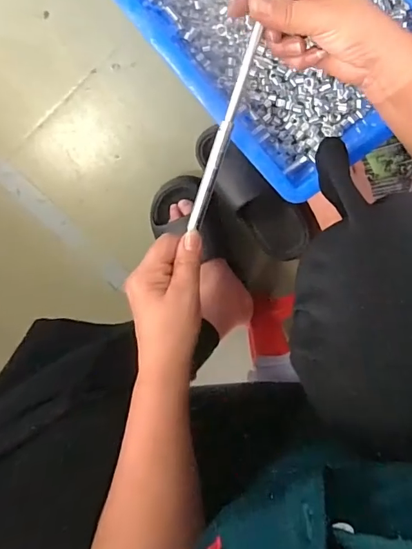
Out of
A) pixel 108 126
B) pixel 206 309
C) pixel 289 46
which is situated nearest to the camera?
pixel 289 46

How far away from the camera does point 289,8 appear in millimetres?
259

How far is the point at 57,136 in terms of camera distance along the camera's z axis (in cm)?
71.0

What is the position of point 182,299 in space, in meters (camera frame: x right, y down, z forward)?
(-0.016, 0.008, 0.386)

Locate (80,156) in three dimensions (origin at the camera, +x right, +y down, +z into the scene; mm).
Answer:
(-205, -215, 720)

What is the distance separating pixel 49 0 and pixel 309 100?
0.48m

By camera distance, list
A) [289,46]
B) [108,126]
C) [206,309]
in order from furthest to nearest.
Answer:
1. [108,126]
2. [206,309]
3. [289,46]

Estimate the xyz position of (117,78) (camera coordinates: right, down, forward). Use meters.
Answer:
(-0.145, -0.330, 0.660)

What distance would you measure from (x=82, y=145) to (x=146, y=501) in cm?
52.4

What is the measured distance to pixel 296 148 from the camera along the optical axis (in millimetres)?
437

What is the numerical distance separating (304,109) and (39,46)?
1.599 ft

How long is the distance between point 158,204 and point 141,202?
7.5 cm

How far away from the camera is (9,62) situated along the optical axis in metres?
0.68

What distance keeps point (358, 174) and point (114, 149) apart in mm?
407

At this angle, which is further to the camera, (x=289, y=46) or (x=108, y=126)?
(x=108, y=126)

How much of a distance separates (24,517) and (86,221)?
1.469 feet

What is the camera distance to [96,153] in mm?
718

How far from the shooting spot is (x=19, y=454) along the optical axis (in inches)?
17.41

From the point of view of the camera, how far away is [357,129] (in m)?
0.41

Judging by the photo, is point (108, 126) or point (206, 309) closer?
point (206, 309)

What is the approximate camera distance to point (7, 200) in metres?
0.81

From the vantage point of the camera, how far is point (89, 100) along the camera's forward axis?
68.0cm
